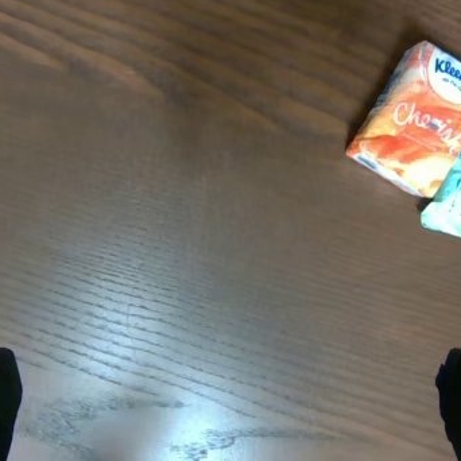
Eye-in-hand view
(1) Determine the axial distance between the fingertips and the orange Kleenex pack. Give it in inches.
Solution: Approximately 6.8 inches.
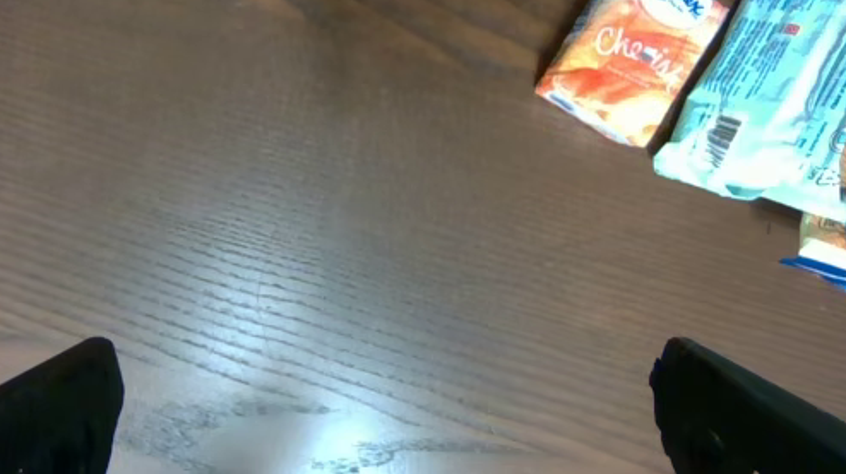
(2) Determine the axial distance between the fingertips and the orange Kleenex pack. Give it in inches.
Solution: Approximately 6.8 inches.
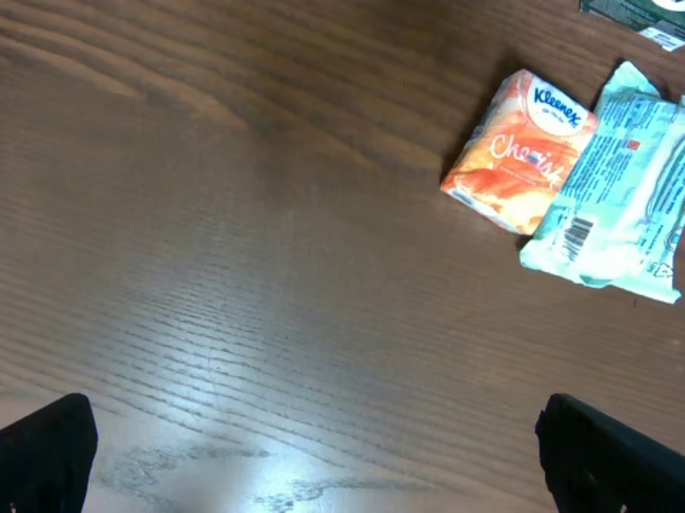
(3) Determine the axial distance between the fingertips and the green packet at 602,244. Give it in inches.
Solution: Approximately 6.1 inches.
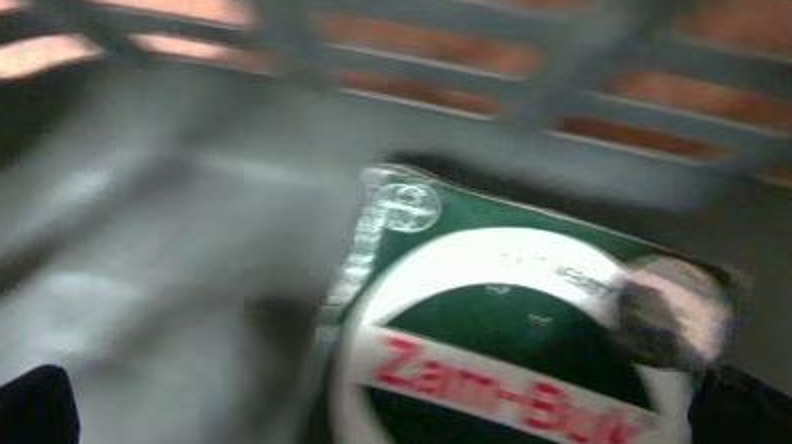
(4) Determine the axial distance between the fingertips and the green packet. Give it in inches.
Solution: Approximately 0.5 inches.
